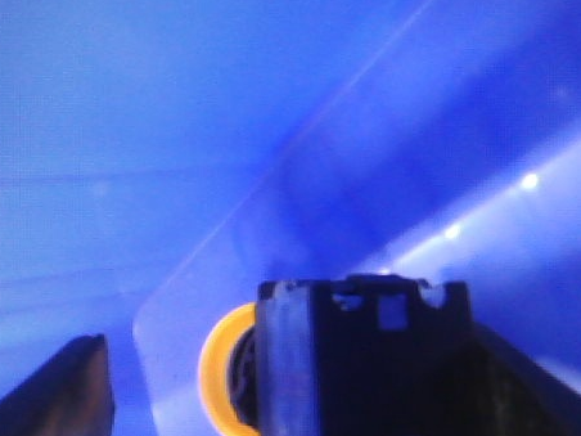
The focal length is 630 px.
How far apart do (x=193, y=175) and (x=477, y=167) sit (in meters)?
0.078

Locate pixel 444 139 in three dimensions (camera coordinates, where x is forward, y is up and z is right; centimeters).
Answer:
(14.3, 1.8, 3.4)

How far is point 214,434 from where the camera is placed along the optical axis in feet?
0.775

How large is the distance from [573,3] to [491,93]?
0.073 feet

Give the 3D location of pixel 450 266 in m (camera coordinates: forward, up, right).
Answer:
(0.145, -0.011, 0.036)

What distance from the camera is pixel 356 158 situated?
164 mm

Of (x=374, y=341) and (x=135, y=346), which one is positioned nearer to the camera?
(x=374, y=341)

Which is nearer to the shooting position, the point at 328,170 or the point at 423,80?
the point at 423,80

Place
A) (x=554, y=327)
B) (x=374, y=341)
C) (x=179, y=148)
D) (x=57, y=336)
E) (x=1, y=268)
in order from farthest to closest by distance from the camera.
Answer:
(x=57, y=336), (x=1, y=268), (x=179, y=148), (x=554, y=327), (x=374, y=341)

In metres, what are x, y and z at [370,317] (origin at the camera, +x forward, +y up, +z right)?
(0.103, -0.016, 0.013)

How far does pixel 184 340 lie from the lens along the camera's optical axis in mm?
246

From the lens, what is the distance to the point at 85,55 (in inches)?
4.63

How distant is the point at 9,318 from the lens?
229 mm

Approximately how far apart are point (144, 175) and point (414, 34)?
0.077 m

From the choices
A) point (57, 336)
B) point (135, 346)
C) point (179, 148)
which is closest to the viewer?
point (179, 148)

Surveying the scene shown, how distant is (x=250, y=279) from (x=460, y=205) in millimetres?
88

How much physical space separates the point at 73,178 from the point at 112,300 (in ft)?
0.347

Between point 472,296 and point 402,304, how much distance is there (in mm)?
43

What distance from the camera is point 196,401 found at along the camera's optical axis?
0.244 metres

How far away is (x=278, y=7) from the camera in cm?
12.5

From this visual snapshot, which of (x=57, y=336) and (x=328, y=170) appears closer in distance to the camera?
(x=328, y=170)

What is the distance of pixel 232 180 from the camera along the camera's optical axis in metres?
0.189

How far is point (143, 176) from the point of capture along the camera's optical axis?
0.168 meters
